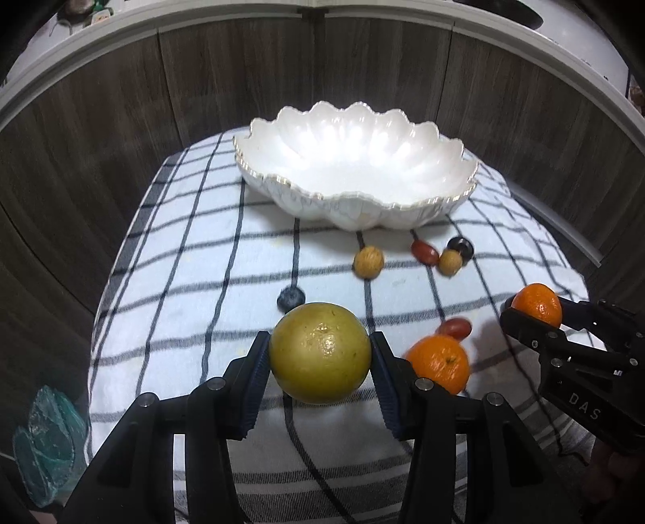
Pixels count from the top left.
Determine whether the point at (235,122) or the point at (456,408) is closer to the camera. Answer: The point at (456,408)
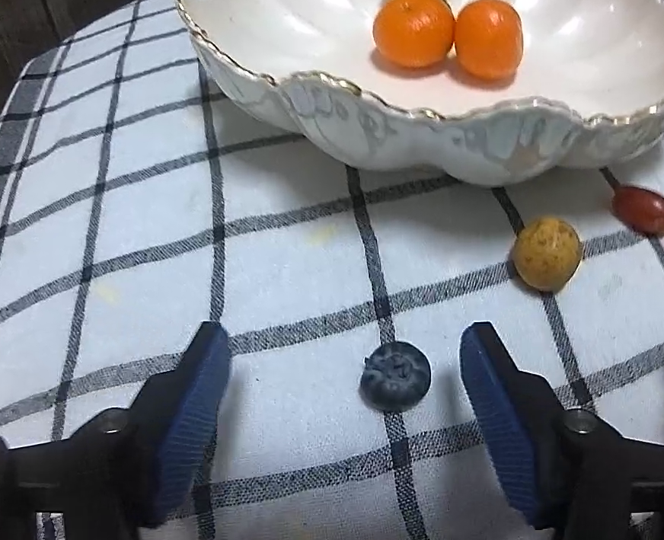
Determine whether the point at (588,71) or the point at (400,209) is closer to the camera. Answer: The point at (400,209)
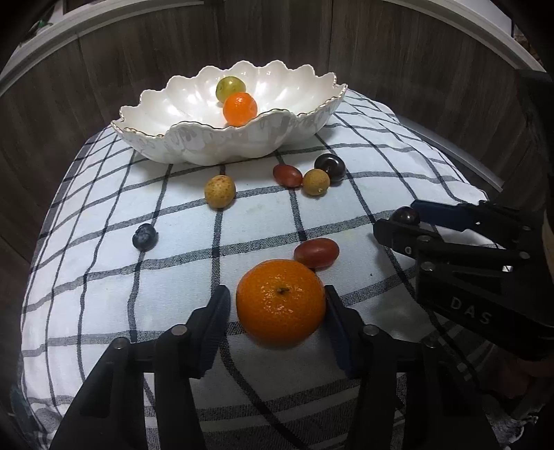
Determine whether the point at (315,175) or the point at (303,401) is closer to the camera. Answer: The point at (303,401)
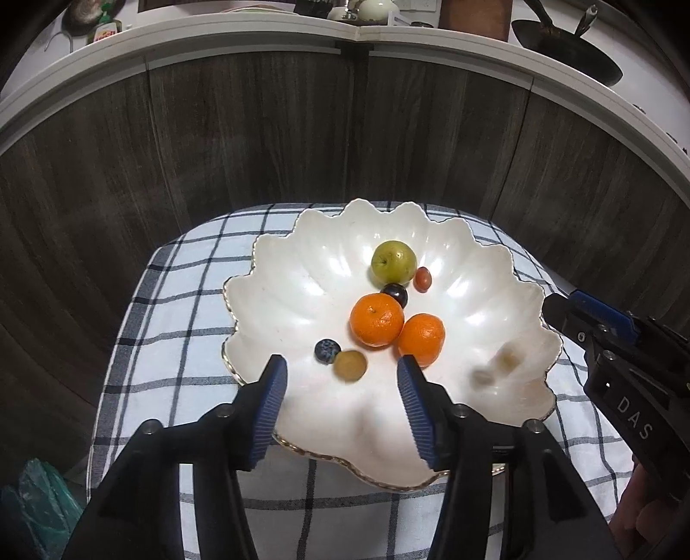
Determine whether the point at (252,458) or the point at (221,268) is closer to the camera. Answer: The point at (252,458)
